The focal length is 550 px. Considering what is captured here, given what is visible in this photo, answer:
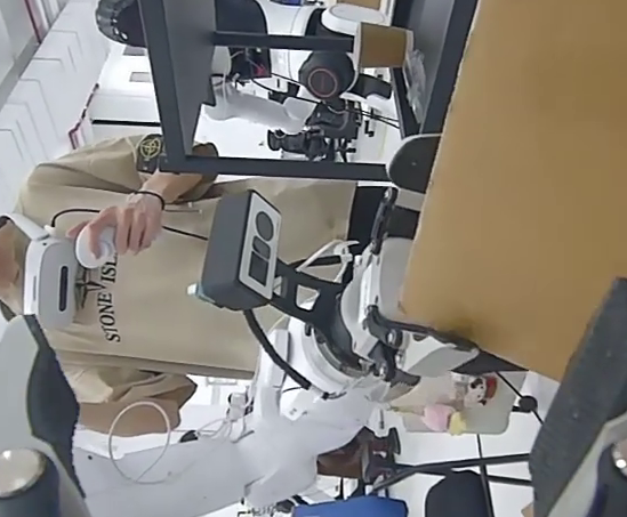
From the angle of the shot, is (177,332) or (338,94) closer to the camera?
(177,332)

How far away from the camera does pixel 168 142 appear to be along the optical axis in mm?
714

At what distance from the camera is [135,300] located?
0.852m

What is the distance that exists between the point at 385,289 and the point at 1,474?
0.254 metres

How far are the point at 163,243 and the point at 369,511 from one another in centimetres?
100.9

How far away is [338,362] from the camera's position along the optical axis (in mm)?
378

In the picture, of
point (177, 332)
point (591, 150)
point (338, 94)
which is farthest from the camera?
point (338, 94)

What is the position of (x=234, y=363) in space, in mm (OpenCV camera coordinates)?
(-125, 171, 853)

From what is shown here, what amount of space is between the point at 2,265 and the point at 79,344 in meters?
0.178

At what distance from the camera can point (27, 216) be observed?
2.993 feet

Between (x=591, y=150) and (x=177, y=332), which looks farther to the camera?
(x=177, y=332)

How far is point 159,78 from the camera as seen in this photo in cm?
64.8

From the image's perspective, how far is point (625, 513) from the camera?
0.067 meters

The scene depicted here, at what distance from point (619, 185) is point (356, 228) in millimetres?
700

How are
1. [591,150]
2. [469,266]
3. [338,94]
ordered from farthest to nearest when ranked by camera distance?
[338,94]
[469,266]
[591,150]

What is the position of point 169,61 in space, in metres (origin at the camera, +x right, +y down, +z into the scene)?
(-0.167, -0.218, 0.630)

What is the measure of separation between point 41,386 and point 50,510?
0.028 m

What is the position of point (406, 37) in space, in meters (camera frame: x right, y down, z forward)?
(0.132, -0.320, 0.805)

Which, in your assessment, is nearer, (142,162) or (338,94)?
(142,162)

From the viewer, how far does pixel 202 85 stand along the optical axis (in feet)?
2.699

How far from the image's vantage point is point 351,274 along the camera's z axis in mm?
367

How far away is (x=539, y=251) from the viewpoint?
8.30 inches

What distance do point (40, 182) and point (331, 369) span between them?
29.08 inches
